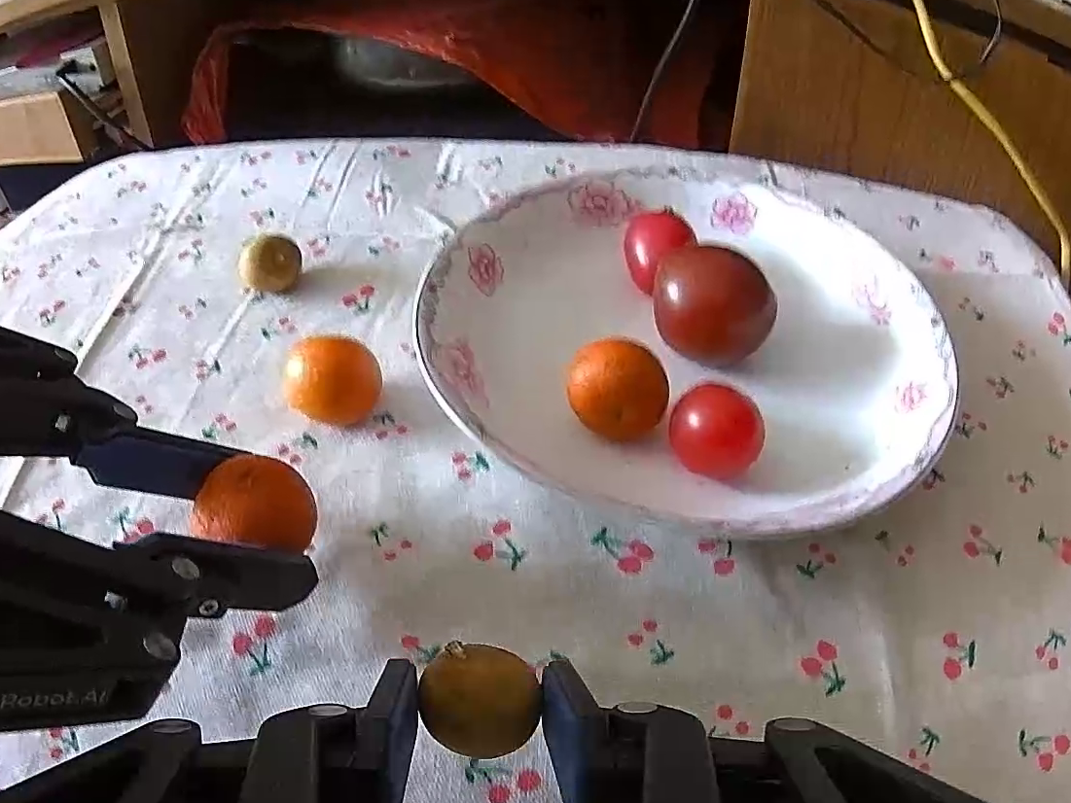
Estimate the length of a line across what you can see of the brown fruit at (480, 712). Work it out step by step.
Real size ≈ 2.2 cm
Endpoints: (480, 644), (480, 759)
Size in pixels = 759 - 644 = 115 px
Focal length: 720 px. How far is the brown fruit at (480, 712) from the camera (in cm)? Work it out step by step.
Distance = focal length * real size / size in pixels = 720 * 2.2 / 115 = 13.8 cm
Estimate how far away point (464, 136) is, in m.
0.396
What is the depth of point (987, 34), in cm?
22.0
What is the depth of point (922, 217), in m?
0.273
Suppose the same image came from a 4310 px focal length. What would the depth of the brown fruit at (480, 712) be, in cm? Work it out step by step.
Distance = focal length * real size / size in pixels = 4310 * 2.2 / 115 = 82.5 cm
